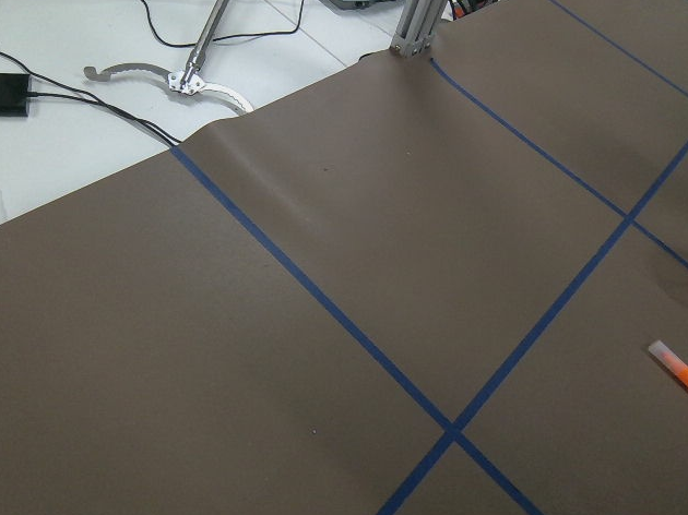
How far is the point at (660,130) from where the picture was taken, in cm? 79.3 centimeters
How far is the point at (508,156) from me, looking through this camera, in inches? 26.3 inches
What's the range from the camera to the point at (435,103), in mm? 693 millimeters
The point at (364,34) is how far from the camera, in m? 0.928 meters
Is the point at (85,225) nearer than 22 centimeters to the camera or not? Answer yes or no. no
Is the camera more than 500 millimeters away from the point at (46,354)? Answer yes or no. no
